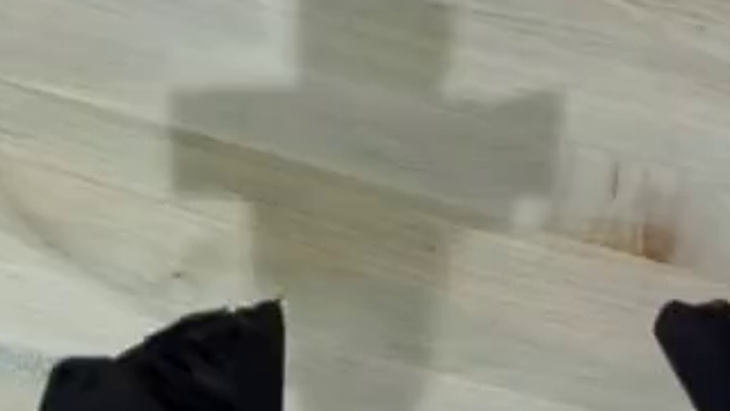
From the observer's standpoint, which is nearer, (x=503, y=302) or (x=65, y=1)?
(x=65, y=1)

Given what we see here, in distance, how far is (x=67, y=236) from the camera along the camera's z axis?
42.1 cm

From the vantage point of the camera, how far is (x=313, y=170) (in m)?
0.428

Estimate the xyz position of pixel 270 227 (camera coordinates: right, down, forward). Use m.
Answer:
(-0.050, 0.011, 0.432)

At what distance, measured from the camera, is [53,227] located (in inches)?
16.47

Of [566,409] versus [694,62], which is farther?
[566,409]

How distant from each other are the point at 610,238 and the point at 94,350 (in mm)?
282

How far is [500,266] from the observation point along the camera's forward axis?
0.451 m

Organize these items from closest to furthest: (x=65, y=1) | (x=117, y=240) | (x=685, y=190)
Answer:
(x=65, y=1)
(x=117, y=240)
(x=685, y=190)

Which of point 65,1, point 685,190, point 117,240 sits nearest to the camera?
point 65,1

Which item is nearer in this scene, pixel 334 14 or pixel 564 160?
pixel 334 14

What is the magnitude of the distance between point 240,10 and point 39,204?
142 millimetres

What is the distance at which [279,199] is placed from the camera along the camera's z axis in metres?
0.429

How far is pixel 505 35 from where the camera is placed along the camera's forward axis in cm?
42.3

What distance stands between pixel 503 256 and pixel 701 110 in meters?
0.122

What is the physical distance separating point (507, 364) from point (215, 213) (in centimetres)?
18.1

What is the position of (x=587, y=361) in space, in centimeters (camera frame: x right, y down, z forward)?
(12.2, 8.7, 47.0)

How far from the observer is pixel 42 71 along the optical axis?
1.315 feet

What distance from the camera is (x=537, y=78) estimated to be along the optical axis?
0.430m

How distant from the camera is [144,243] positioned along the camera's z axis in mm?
426

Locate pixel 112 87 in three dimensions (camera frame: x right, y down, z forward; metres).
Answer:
(-0.125, -0.058, 0.407)

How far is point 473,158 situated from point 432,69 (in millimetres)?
50

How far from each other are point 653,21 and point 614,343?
0.170 metres
